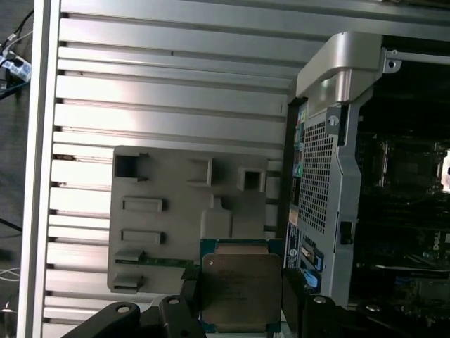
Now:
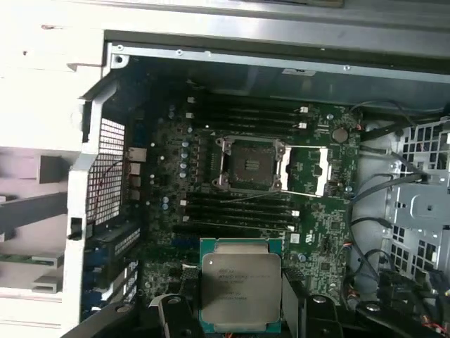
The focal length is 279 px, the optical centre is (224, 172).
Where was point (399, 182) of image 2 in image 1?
out of view
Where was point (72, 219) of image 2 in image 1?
[342, 223]
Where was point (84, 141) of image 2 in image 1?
[339, 144]
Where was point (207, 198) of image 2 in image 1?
[367, 199]
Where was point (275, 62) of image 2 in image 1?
out of view
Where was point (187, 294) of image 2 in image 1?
on the gripper
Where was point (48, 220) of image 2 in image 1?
hidden
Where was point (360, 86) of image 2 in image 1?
out of view
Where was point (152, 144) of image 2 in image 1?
hidden
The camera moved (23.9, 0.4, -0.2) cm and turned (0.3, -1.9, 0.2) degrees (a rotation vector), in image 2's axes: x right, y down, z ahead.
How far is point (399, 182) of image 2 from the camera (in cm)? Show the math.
In image 1: out of view, so can't triangulate
Depth ~ 30.5 cm
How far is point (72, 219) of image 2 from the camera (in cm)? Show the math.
In image 1: (342, 223)
Lens distortion: small
Corrected for the turn = (342, 223) rotated by (-0.3, 1.9, -0.2) degrees = (353, 225)
Shift in x = 353 - 72 = 281 px
Pixels from centre = 353 - 224 = 129 px
Depth = (focal length * move right - pixels from centre * move ahead) / shift = (279 * 23.9 - 129 * (-0.2)) / 281 = (6668.1 - (-25.8)) / 281 = 6693.9 / 281 = 23.8 cm
